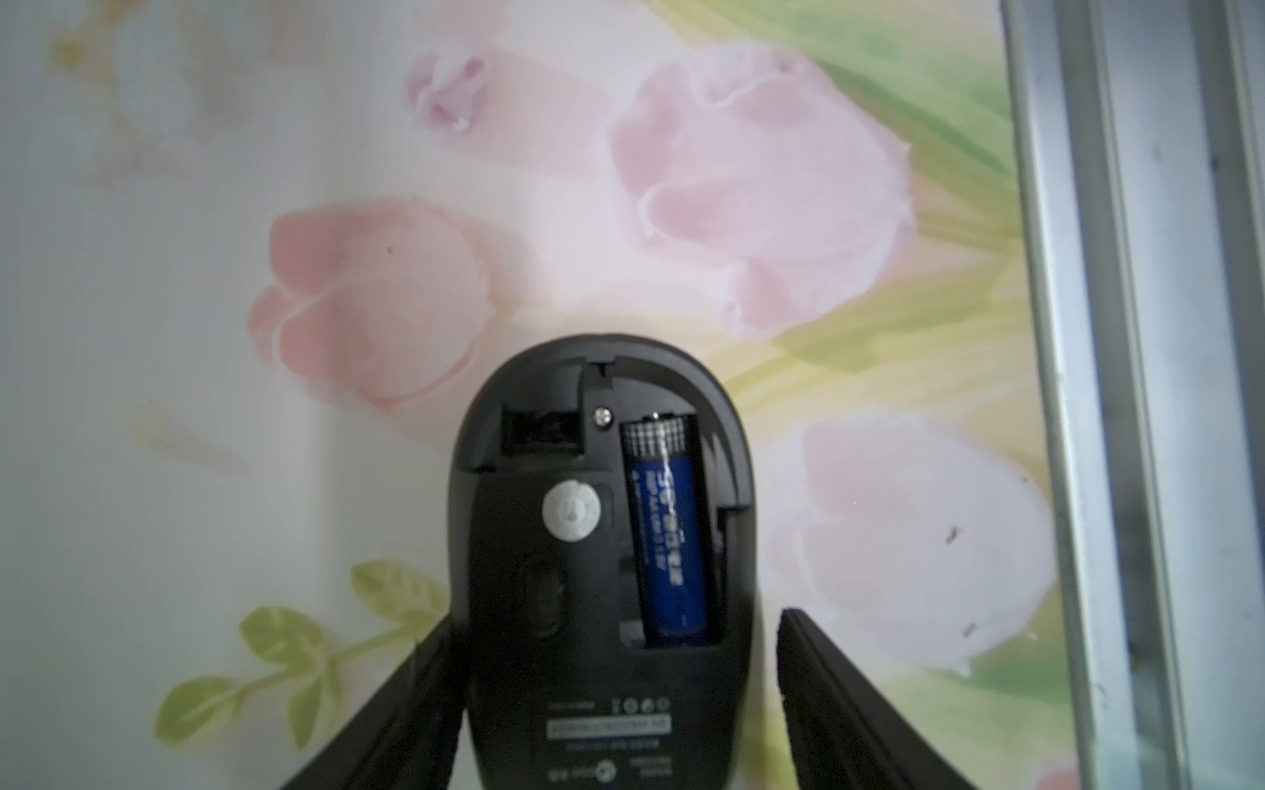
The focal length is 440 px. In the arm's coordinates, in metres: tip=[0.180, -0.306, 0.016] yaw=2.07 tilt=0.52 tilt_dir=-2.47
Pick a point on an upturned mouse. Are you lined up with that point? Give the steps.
Upturned mouse: pixel (535, 534)
Where the gripper would land: (624, 635)
Gap right in the picture ~ -0.014 m
Gap up in the picture ~ 0.025 m
Picture right, in the arm's axes = (cos(yaw), sin(yaw)) = (cos(2.07), sin(2.07)) = (-0.479, 0.878)
Picture up, in the arm's axes = (-sin(yaw), cos(yaw)) = (-0.878, -0.479)
Move = gap right * picture right + gap up * picture up = -0.014 * (-0.479, 0.878) + 0.025 * (-0.878, -0.479) = (-0.015, -0.024) m
Target = tip + move = (0.180, -0.306) + (-0.015, -0.024) = (0.165, -0.330) m
Distance to move = sqrt((-0.015)**2 + (-0.024)**2) = 0.028 m
Lined up (within 0.02 m)? 0.028 >= 0.02, so no
